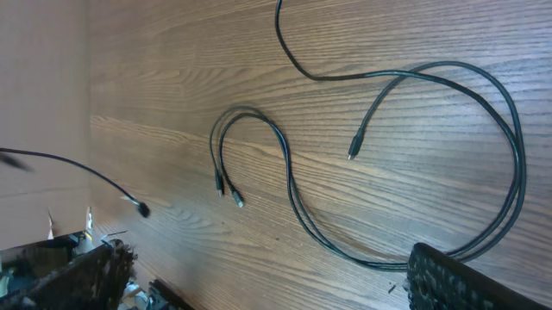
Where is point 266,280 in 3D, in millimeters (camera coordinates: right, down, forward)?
(-11, 205, 451)

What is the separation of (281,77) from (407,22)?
175 mm

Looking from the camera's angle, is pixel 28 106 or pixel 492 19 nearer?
pixel 492 19

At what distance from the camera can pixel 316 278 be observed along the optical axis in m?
0.39

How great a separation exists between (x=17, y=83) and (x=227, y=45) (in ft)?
2.13

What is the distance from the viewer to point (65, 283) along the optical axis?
0.07 m

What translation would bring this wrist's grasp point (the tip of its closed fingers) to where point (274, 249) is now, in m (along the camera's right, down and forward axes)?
(0.002, 0.115, 0.342)

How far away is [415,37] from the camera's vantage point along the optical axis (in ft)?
0.98

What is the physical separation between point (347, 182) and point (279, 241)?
149 mm

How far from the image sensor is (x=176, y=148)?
0.59 metres

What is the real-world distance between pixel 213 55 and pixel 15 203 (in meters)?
0.73

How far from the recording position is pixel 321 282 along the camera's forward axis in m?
0.39

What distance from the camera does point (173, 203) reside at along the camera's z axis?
60.3 centimetres

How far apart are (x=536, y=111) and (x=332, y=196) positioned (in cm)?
22.0

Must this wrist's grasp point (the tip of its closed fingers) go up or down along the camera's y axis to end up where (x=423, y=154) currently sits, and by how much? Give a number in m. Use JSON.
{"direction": "up", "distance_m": 0.034}

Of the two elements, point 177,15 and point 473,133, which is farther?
point 177,15

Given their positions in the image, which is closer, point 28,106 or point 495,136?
point 495,136

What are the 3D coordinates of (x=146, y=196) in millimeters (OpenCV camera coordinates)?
(-309, 105, 676)

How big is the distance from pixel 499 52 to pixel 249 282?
0.46 meters

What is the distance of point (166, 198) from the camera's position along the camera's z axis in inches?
24.47

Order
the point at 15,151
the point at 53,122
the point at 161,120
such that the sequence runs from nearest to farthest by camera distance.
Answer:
the point at 161,120 → the point at 15,151 → the point at 53,122

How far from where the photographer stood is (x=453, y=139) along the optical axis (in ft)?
0.93

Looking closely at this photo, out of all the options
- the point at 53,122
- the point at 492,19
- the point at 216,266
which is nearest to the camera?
the point at 492,19

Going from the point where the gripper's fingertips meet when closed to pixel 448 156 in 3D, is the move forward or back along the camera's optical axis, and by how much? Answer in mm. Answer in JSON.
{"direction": "forward", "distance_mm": 193}

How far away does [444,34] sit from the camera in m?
0.28

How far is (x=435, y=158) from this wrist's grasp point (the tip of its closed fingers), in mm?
265

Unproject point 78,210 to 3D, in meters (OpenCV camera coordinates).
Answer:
(-0.624, 0.182, 0.885)
